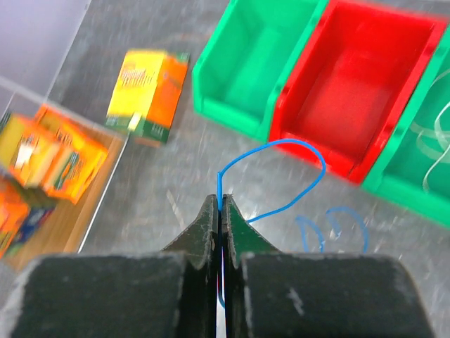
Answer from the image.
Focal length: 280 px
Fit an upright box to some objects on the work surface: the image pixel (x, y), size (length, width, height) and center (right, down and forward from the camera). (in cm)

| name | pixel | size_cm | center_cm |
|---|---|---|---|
| cardboard box | [146, 94] | [16.3, 7.3, 6.8] | [-11.4, -12.0, 42.7] |

